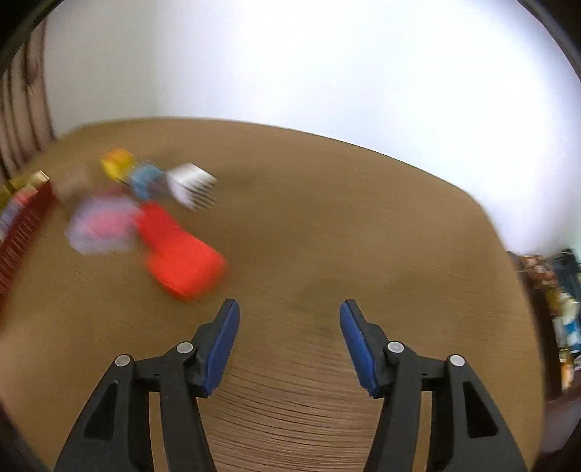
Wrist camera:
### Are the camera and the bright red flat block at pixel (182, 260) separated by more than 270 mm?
No.

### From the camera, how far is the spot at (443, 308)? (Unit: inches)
About 6.7 in from the camera.

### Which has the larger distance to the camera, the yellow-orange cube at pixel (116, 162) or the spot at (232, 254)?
The yellow-orange cube at pixel (116, 162) is more distant.

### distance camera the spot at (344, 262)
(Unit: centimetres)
The depth is 19.2 cm.

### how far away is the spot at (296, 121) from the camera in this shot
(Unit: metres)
Approximately 0.384 m.

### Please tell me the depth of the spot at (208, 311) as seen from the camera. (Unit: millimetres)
It's 144 mm away.

